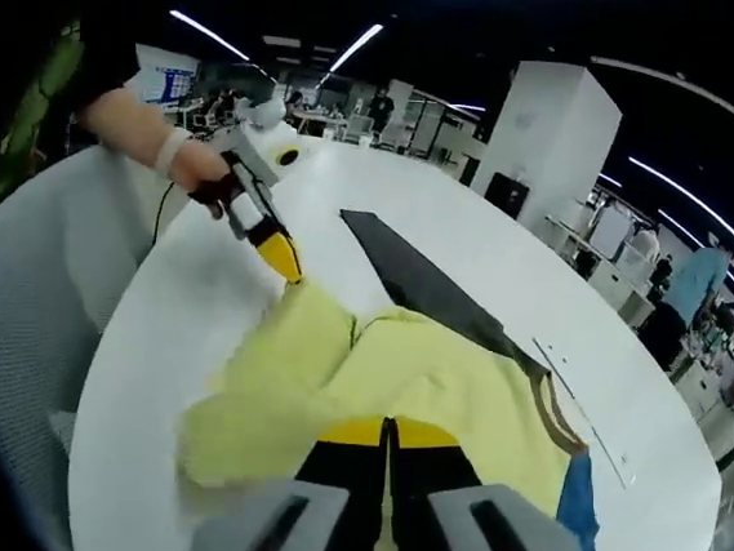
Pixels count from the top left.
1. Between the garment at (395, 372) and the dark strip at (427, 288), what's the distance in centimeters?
About 18.1cm.
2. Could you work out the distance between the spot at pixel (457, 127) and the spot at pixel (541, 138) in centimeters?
They're about 357.5cm apart.
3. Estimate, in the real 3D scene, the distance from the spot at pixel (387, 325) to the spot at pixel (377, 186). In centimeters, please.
Around 62.0cm, point to point.
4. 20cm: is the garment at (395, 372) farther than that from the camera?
Yes
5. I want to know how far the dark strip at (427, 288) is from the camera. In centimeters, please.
Depth: 39.7cm.
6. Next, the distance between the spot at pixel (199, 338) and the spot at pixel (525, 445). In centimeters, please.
Straight line: 33.6cm.
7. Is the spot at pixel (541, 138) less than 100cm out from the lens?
No
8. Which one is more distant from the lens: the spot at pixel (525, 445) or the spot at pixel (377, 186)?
The spot at pixel (377, 186) is further away.
